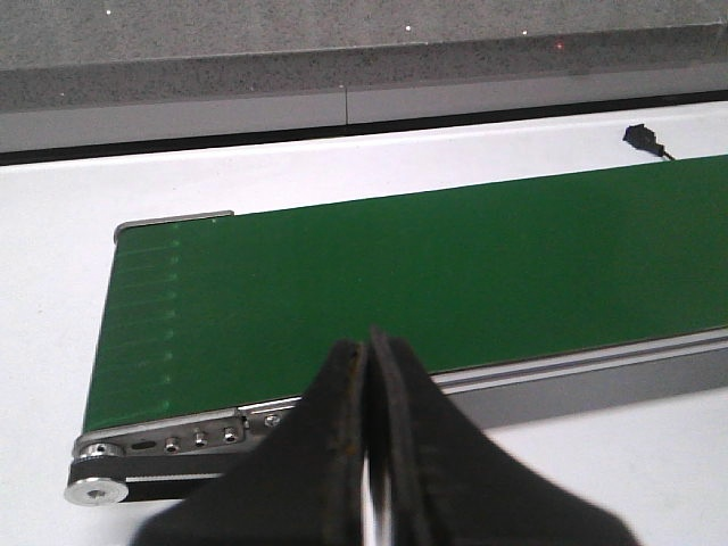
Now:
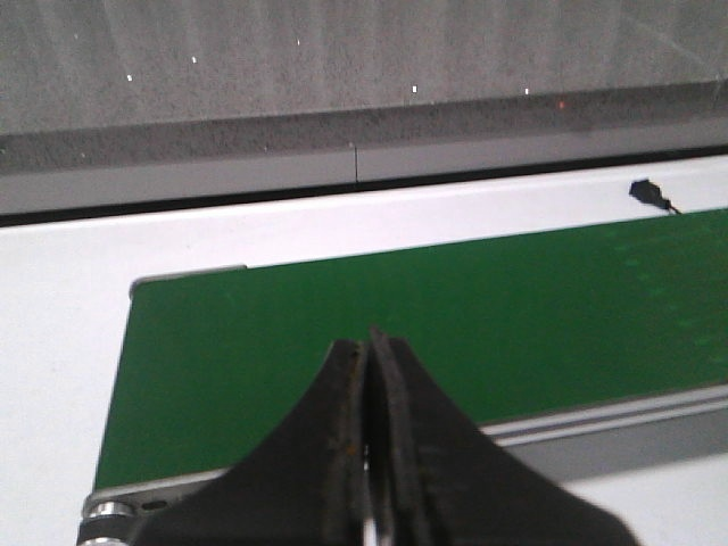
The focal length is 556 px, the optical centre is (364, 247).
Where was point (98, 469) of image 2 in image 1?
[87, 411]
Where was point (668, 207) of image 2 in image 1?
[661, 153]
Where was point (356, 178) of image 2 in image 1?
[346, 120]
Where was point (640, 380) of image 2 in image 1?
[628, 326]
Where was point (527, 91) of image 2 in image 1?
[525, 32]
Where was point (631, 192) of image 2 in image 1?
[625, 138]
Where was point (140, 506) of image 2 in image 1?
[130, 446]
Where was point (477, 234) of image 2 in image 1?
[469, 181]
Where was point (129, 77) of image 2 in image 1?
[108, 12]
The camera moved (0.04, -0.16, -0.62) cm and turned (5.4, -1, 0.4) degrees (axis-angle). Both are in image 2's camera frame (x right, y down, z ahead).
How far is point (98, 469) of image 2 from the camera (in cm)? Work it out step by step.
In image 1: (87, 411)
Lens distortion: small
With the camera's turn undone = (87, 411) rotated by (-5.4, 1, -0.4) degrees = (91, 470)
Disparity in x = 91 - 98 = -7 px, too small to triangulate
Estimated depth ~ 27.9 cm
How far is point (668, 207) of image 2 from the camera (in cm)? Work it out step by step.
In image 1: (661, 153)
Lens distortion: small
With the camera's turn undone = (661, 153) rotated by (-5.4, 1, -0.4) degrees = (670, 203)
Disparity in y = 203 - 207 = -4 px, too small to triangulate
Estimated depth ~ 55.1 cm
